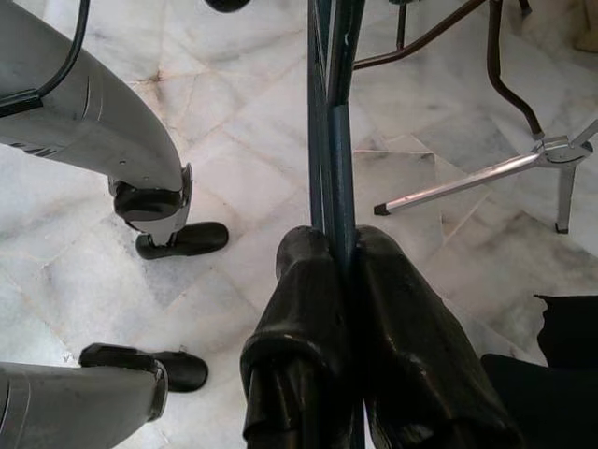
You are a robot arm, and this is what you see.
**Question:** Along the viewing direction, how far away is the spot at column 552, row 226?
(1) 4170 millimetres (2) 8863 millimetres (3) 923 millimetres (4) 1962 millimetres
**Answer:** (3)

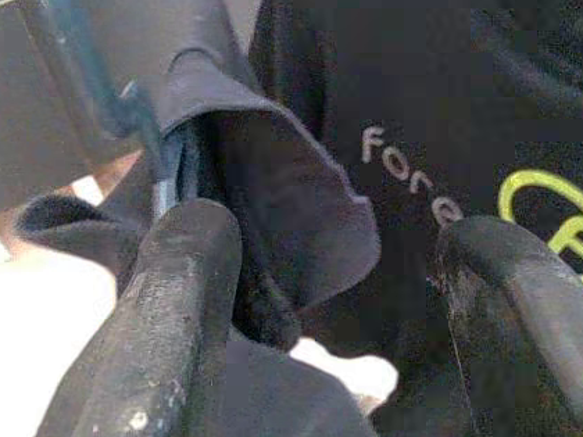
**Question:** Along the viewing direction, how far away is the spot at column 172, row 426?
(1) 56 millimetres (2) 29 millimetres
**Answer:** (1)

